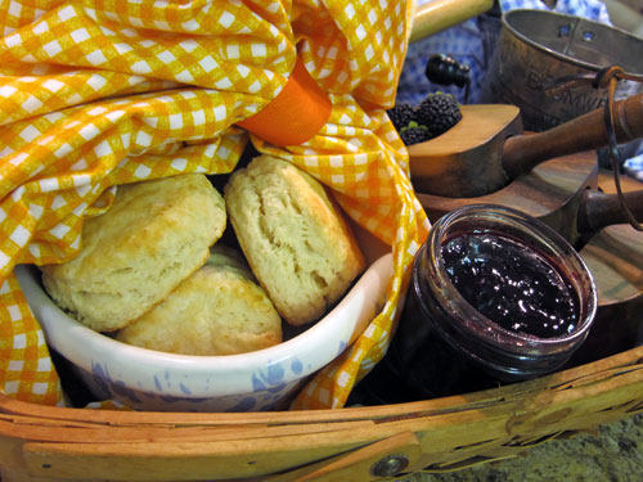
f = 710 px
Distance of the ceramic bowl at (208, 373) relative to the blackberry at (439, 112)? (Unit: cm) Number only.
22.4
Find the distance between the stack of biscuits at (206, 274) and the jar of blackberry jam at (486, 307). (Unit: cm) Number only.
12.1
how far away is the spot at (40, 167) from the golden brown biscuit at (138, 249)
(Unit: cm) Number only.
4.8
distance camera the jar of blackberry jam at (486, 307)
(Unit: cm) Number only.
30.8
For the blackberry at (439, 112) and the ceramic bowl at (208, 373), how much farther from the camera is the first? (Unit: cm) Number only.
14.4
If I'm looking through this camera, how far away is the stack of biscuits at (206, 274)? (Unit: cm) Number only.
30.5
Give me the depth of the spot at (40, 167). (Unit: cm) Number only.
26.9
Based on this photo, what's the distance between the spot at (527, 76) and the spot at (583, 199)? (Unit: cm) Number only.
10.3
